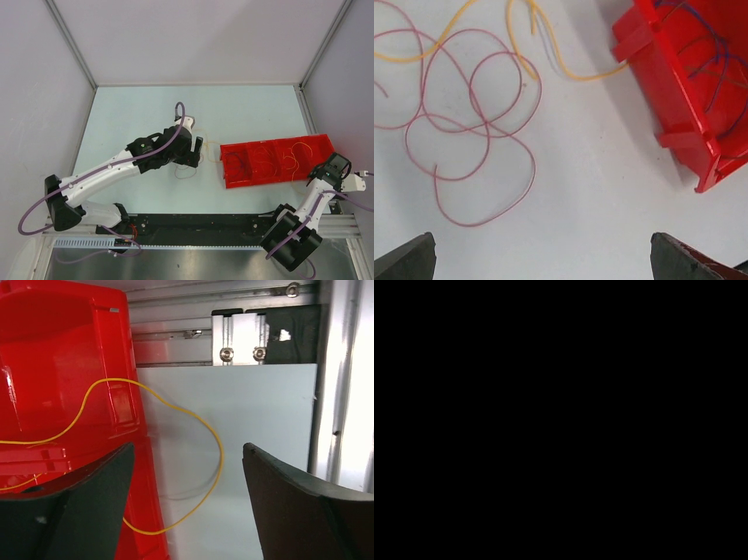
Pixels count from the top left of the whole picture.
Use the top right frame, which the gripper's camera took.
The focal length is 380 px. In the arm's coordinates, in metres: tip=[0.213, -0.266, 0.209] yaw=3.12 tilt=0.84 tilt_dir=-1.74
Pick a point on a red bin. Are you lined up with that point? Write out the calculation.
Red bin: at (651, 32)
Where the gripper would land if lowered vertically: (508, 202)
Offset right in the image ≈ 0.100 m
Offset up in the image ≈ 0.128 m
Image right, in the arm's axes = (cos(yaw), sin(yaw)) = (cos(3.12), sin(3.12)) = (-1.000, 0.022)
Image up, in the arm's axes = (-sin(yaw), cos(yaw)) = (-0.022, -1.000)
Move = offset right × image right + offset up × image up = 0.100 × (-1.000, 0.022) + 0.128 × (-0.022, -1.000) = (-0.103, -0.126) m
New position = tip + move = (0.213, -0.266) + (-0.103, -0.126) = (0.110, -0.392) m
Length of the move = √((-0.103)² + (-0.126)²) = 0.163 m
Lined up (within 0.02 m)? 0.163 ≥ 0.02, so no
